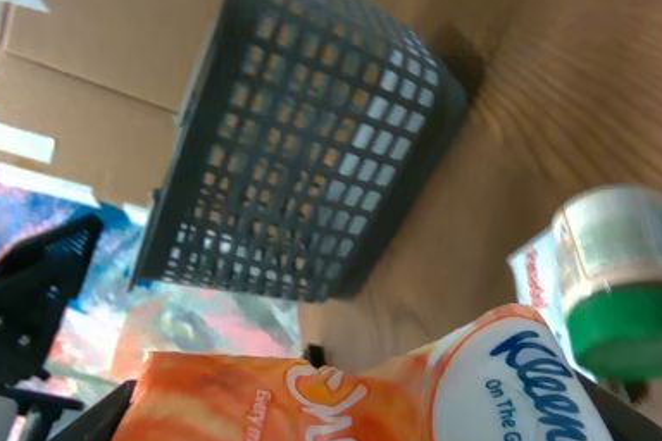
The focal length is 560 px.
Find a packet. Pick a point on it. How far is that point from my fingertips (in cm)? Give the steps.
Where the fingertips would meet: at (331, 420), depth ≈ 9.5 cm
Packet: at (454, 440), depth ≈ 7.2 cm
Ahead = object depth - fingertip depth = 7.2 - 9.5 = -2.3 cm
Right of the fingertips ≈ 1.6 cm
Down from the fingertips ≈ -0.6 cm
Distance = √(ahead² + right² + down²) = √((-2.3)² + 1.6² + (-0.6)²) = 2.9 cm
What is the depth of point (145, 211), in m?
1.096
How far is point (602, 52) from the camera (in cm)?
42.3
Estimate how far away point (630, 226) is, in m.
0.281
